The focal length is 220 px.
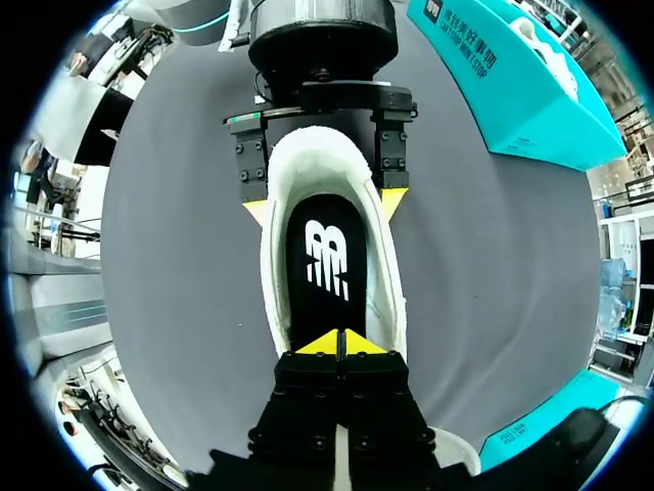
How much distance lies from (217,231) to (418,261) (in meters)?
0.205

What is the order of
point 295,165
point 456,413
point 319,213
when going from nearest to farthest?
point 295,165
point 319,213
point 456,413

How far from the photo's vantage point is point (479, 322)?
187mm

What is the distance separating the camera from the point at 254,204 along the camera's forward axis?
13.9cm

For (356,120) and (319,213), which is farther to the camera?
(356,120)

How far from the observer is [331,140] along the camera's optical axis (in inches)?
3.33

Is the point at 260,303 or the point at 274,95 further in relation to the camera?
the point at 260,303

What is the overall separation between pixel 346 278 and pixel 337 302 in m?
0.019

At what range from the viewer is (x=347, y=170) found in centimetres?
10.1

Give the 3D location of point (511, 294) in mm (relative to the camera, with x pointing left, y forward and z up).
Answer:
(-192, 187, -48)

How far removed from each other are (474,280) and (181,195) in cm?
34.7

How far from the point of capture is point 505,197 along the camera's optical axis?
191 millimetres

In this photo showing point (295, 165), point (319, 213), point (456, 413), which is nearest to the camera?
point (295, 165)

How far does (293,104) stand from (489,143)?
22.1 centimetres

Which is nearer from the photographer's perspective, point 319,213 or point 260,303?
point 319,213

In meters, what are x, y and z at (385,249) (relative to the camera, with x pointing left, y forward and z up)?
(-0.022, 0.111, 0.001)

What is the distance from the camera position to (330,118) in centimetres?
20.0

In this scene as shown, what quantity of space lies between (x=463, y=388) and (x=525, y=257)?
0.561 feet

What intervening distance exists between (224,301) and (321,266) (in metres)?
0.123

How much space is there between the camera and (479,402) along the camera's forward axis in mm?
182

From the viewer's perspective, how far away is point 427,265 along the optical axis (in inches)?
7.52

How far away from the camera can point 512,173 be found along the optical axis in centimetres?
19.2

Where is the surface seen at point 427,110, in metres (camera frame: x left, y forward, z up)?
(-0.099, 0.198, 0.164)
